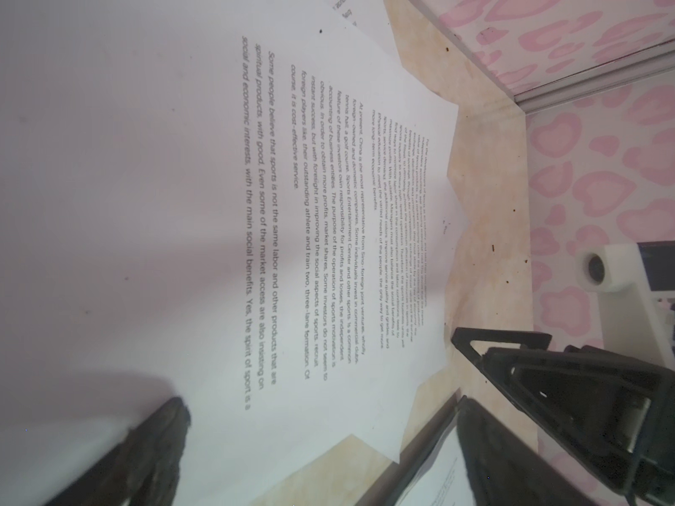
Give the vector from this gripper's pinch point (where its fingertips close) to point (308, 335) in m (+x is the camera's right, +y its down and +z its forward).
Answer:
(-0.008, -0.013, 0.045)

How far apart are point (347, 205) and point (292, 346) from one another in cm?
7.7

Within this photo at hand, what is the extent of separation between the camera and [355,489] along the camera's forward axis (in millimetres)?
167

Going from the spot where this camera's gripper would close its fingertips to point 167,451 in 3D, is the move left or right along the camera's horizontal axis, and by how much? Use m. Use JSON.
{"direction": "left", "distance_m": 0.043}

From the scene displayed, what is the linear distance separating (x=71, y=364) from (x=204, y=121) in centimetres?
8.2

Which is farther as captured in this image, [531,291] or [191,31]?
[531,291]

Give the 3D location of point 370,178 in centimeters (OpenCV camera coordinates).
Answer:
(2.0, -4.3, 17.7)

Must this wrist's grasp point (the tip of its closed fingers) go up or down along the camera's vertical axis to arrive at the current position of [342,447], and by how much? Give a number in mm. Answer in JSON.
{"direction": "down", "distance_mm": 50}

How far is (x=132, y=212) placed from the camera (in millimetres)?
83

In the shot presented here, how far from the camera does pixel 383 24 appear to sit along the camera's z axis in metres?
0.188

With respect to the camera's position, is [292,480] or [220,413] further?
[292,480]

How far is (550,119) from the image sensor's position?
0.551m

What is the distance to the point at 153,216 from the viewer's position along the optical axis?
0.088m

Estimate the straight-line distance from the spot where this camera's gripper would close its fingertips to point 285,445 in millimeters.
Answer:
49

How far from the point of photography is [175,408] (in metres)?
0.086

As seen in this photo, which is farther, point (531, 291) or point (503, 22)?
point (531, 291)

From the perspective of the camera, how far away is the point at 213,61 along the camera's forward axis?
10.2cm

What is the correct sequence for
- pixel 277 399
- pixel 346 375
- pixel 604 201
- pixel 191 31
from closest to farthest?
pixel 191 31, pixel 277 399, pixel 346 375, pixel 604 201

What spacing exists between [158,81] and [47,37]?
26 mm

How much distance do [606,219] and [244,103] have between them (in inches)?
25.65

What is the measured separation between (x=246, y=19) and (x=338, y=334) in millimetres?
142

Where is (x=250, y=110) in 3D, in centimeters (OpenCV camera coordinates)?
(-3.6, -5.5, 11.4)

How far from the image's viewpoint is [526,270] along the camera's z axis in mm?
529

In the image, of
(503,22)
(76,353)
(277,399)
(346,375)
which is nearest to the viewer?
(76,353)

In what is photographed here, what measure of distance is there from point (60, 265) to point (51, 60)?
0.051 metres

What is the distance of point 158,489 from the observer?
0.255 ft

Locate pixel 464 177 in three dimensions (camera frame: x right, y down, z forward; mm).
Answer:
(129, -72, 300)
